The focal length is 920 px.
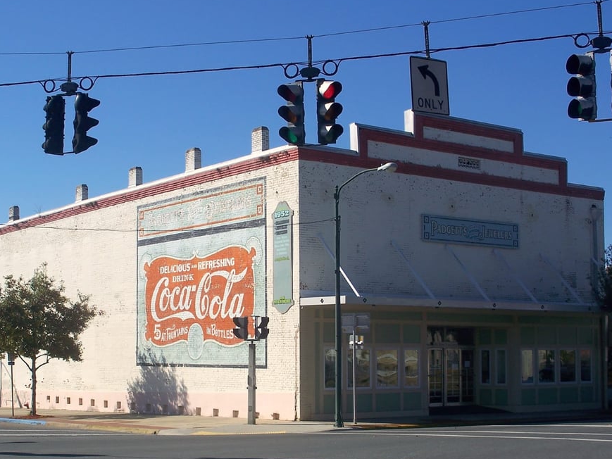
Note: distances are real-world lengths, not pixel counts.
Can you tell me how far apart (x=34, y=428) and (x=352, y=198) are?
1215 centimetres

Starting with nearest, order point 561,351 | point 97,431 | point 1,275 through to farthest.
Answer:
point 97,431 → point 561,351 → point 1,275

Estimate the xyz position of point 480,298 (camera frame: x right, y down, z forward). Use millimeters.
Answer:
(5856, 2329, 31286)

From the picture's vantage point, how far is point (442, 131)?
31.0 m

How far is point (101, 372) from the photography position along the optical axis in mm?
36023

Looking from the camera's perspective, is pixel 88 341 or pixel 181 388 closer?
pixel 181 388

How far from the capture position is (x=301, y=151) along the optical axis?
89.8 feet

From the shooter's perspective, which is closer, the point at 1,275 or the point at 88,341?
the point at 88,341

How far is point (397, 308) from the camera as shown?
94.0 feet

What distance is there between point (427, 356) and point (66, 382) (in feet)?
54.4

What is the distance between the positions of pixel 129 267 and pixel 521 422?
15306 mm

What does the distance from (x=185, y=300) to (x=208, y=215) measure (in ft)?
10.4

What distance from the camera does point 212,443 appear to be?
2047cm

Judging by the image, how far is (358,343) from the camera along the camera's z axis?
2550 centimetres

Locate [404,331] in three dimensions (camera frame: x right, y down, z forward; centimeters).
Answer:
(309, 322, 2914)

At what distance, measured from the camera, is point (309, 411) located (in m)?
26.8

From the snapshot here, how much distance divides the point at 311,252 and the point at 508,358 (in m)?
8.88

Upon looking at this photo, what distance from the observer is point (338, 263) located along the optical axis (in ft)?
83.2

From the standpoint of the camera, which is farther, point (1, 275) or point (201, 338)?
point (1, 275)

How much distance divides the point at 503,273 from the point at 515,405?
14.7ft

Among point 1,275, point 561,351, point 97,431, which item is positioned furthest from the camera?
point 1,275

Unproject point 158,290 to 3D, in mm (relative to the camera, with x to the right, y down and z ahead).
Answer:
(-5298, 2184, 32857)

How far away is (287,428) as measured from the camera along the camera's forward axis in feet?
80.3
